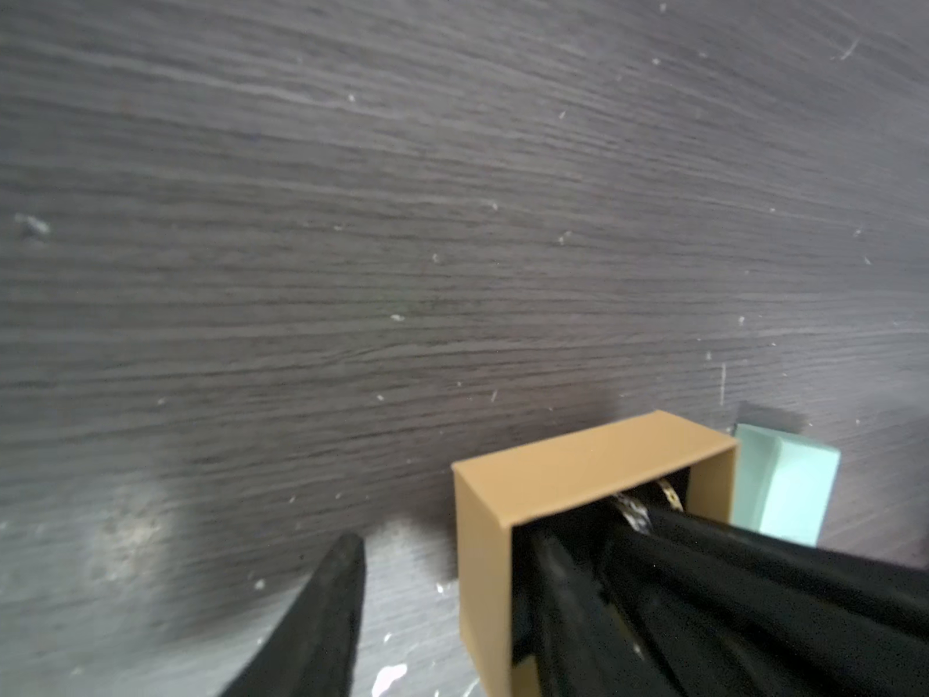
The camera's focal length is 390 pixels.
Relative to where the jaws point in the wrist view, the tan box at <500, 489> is 20 mm up.
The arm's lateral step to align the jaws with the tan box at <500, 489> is 13 mm to the right.
